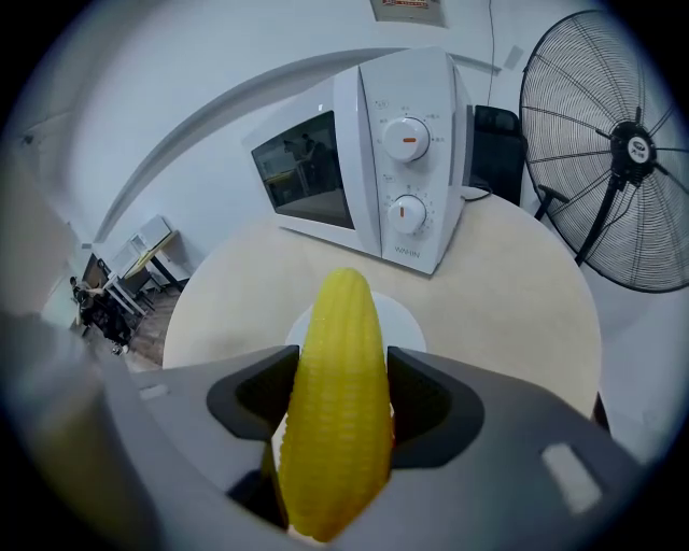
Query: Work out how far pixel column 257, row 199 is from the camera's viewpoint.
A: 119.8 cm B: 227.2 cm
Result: A: 119.8 cm
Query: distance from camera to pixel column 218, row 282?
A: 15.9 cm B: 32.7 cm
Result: B: 32.7 cm
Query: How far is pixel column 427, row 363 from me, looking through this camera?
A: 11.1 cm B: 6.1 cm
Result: B: 6.1 cm
